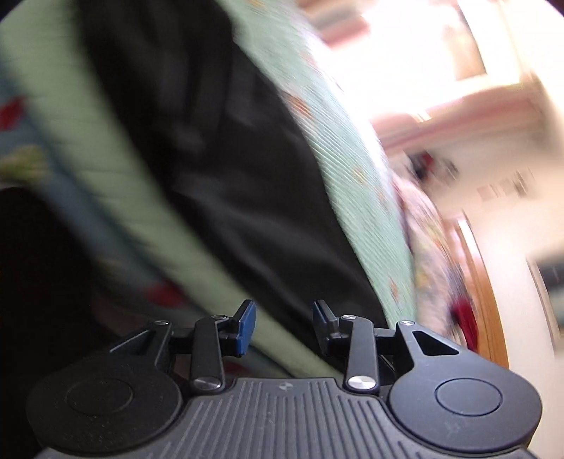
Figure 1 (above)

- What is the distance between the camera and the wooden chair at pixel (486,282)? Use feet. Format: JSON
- {"answer_ft": 4.5}
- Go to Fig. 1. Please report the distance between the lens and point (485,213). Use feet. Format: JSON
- {"answer_ft": 6.0}
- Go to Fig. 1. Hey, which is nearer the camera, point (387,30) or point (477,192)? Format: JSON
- {"answer": "point (387,30)"}
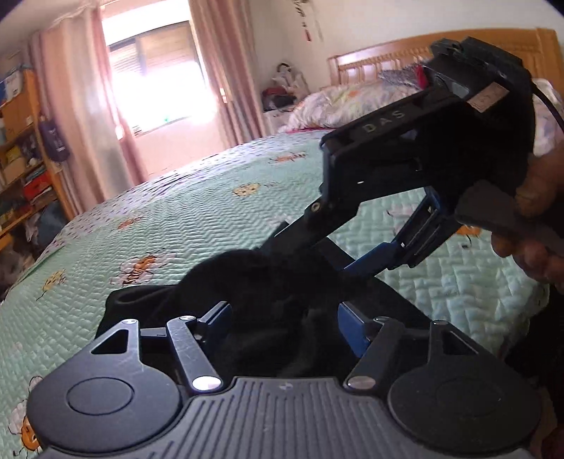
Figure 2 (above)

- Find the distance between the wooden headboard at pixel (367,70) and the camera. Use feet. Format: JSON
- {"answer_ft": 5.0}
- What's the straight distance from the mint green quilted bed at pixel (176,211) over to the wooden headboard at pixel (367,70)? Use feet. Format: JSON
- {"answer_ft": 5.5}
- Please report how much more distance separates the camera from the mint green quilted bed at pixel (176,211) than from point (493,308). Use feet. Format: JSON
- {"answer_ft": 1.6}
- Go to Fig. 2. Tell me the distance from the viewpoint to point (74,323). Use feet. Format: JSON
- {"answer_ft": 1.0}
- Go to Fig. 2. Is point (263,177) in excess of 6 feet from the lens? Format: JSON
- {"answer": false}
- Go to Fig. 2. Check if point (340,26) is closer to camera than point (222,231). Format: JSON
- {"answer": false}
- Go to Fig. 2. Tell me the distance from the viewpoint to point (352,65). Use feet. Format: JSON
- {"answer_ft": 5.3}
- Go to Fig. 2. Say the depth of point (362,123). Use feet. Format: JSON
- {"answer_ft": 0.4}
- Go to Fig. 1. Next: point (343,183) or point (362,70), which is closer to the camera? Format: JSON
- {"answer": "point (343,183)"}
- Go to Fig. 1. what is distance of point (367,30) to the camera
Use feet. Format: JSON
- {"answer_ft": 5.4}
